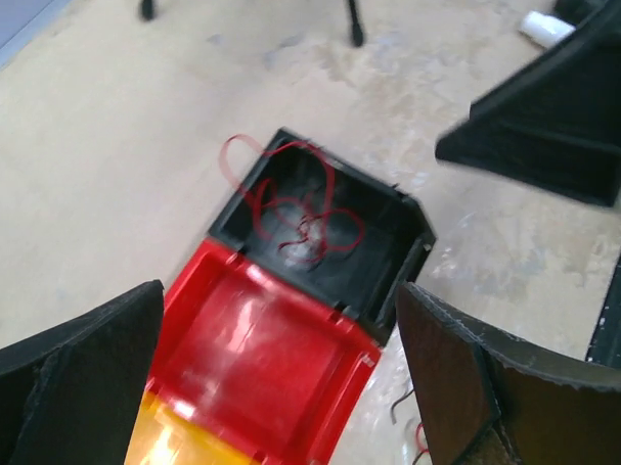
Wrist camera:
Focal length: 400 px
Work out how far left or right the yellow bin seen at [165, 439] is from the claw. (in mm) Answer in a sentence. The left/right gap between the gripper fingers and the yellow bin seen at [165, 439] measures 88 millimetres to the left.
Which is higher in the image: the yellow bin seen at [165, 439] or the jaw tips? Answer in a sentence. The jaw tips are higher in the image.
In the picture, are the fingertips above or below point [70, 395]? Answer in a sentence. In the picture, the fingertips are above point [70, 395].
